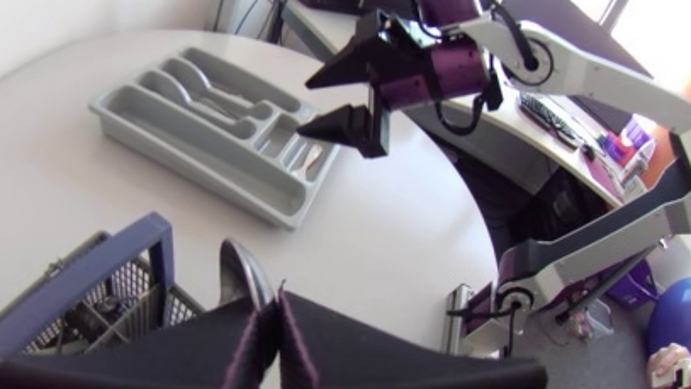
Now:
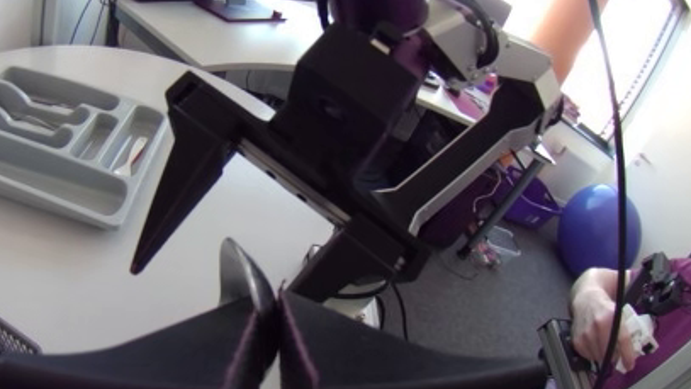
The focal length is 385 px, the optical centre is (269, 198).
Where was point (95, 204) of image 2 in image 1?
[273, 201]
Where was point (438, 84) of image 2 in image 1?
[577, 144]
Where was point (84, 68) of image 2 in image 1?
[261, 65]
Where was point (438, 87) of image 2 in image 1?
[576, 148]
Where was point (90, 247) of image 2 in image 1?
[263, 242]
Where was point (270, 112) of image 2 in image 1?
[432, 146]
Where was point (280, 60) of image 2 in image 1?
hidden
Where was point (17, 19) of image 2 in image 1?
[187, 0]
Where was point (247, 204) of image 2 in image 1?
[406, 232]
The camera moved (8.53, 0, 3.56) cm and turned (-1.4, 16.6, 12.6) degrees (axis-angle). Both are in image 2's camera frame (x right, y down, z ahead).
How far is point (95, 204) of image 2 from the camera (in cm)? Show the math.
Same point in image 1: (273, 201)
Lens distortion: too large to triangulate
Depth: about 50.5 cm
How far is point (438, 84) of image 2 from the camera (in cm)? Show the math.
Same point in image 1: (577, 144)
Lens distortion: too large to triangulate
Depth: about 151.8 cm
